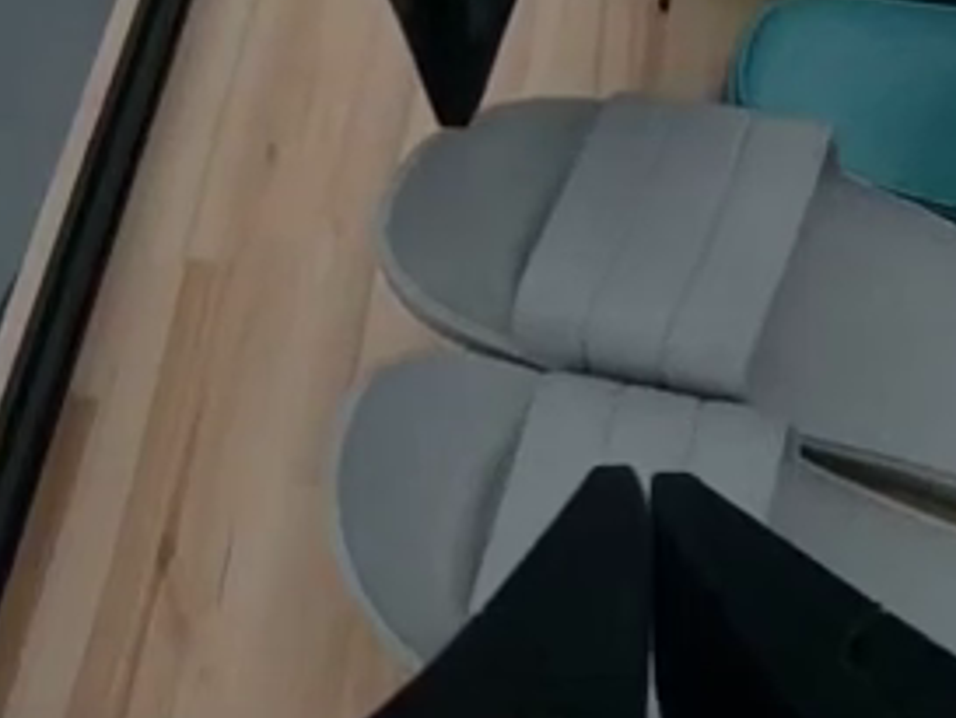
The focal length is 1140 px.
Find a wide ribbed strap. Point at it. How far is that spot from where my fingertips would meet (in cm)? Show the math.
Where the fingertips would meet: at (644, 530), depth ≈ 11.0 cm
Wide ribbed strap: at (667, 236), depth ≈ 32.9 cm
Forward = object depth - fingertip depth = 32.9 - 11.0 = 21.9 cm
Right of the fingertips ≈ 2.7 cm
Down from the fingertips ≈ -4.7 cm
Distance = √(forward² + right² + down²) = √(21.9² + 2.7² + (-4.7)²) = 22.6 cm
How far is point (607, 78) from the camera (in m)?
0.60
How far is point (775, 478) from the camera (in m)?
0.30
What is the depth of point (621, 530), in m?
0.09
